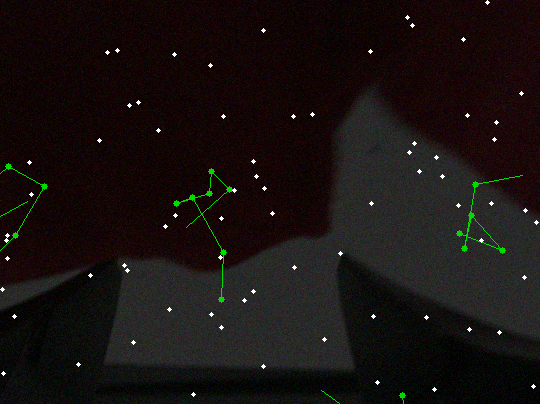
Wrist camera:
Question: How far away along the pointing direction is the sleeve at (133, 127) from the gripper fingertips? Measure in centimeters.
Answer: 2.1

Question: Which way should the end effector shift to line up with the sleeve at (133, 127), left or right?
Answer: left

